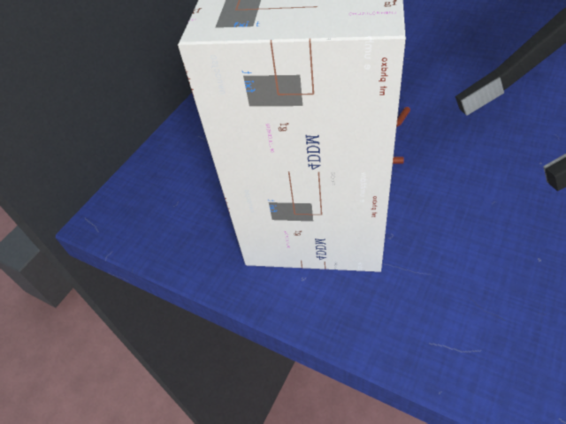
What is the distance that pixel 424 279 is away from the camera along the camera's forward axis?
12.85 inches

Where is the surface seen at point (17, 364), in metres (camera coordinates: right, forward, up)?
(-0.724, 1.291, -0.416)

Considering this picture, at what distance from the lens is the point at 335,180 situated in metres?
0.265

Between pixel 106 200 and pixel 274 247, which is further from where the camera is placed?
pixel 106 200

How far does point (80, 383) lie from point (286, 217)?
46.01 inches

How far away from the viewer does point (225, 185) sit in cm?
28.0

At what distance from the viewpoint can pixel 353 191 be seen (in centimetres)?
27.0

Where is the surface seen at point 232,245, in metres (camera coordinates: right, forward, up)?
(-0.039, 0.362, -0.025)

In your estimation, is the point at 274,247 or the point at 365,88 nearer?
the point at 365,88

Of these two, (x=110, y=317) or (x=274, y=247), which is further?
(x=110, y=317)

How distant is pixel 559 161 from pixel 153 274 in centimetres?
27.0

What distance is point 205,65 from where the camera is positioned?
0.707 ft

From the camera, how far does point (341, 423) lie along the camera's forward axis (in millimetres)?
1110

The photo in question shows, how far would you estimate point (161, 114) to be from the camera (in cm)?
45.8

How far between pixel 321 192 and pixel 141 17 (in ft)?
0.792

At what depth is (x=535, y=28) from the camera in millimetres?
497

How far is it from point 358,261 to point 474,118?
192 millimetres
